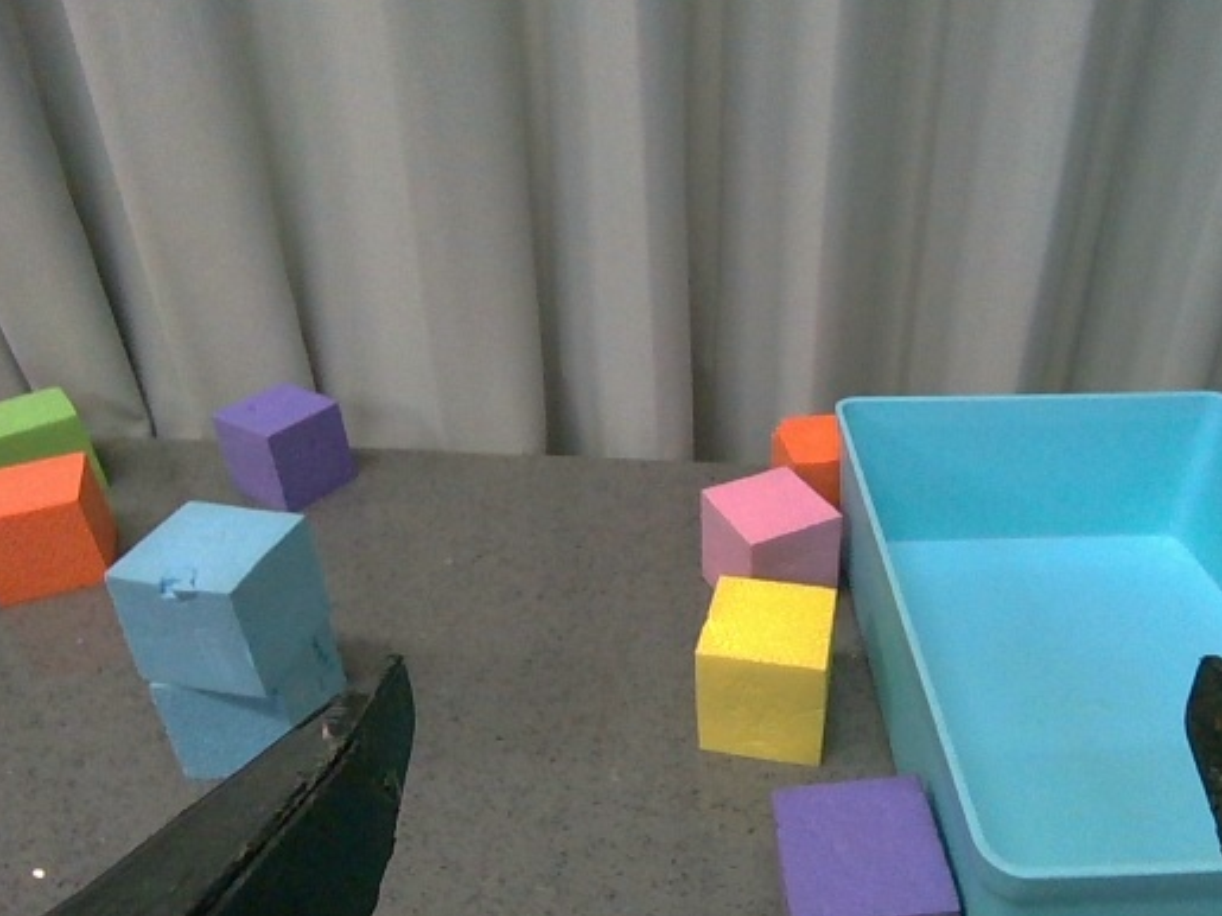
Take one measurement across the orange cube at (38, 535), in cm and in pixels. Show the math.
Real span ≈ 8.2 cm
Edges: (21, 466), (53, 595)
Apparent span = √((53 - 21)² + (595 - 466)²) = 133 px
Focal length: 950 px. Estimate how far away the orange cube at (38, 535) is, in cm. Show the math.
Distance from the camera = focal length · real span / apparent span = 950 · 8.2 / 133 = 58.6 cm
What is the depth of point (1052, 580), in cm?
56.9
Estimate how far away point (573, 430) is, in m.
0.73
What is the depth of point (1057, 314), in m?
0.67
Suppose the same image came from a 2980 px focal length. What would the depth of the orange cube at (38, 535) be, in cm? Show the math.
Distance from the camera = focal length · real span / apparent span = 2980 · 8.2 / 133 = 183.7 cm
